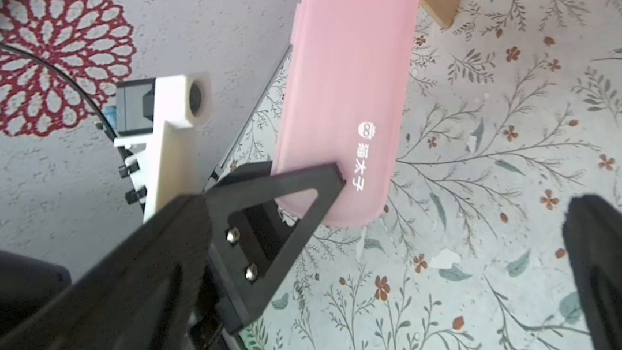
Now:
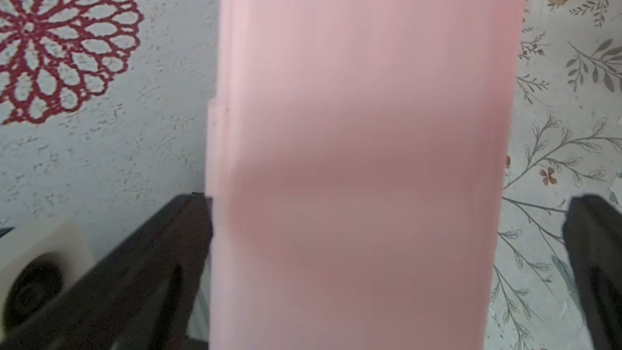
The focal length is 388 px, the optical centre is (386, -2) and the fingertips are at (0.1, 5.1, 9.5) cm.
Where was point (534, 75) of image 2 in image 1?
[428, 77]
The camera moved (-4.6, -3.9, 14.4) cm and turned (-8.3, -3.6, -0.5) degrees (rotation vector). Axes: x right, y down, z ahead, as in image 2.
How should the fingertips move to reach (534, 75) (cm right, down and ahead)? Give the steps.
Same point in image 1: (428, 77)
Lens distortion: small
Corrected for the turn = (428, 77) rotated by (8.3, 3.6, 0.5) degrees = (451, 21)
Shift in x = 451 − 534 = -83 px
Pixels from centre = 451 − 386 = 65 px
Depth = (focal length × move right − pixels from centre × move ahead) / shift = (388 × (-4.6) − 65 × 14.4) / (-83) = (-1784.8 − 936) / (-83) = -2720.8 / (-83) = 32.8 cm
Right of the camera ≈ 12.5 cm
Down from the camera ≈ 6.1 cm
From the fingertips = (right, down, depth) − fingertips = (12.5, 6.1, 32.8) − (0.1, 5.1, 9.5) = (12.4, 1.0, 23.3) cm
Between the fingers? no
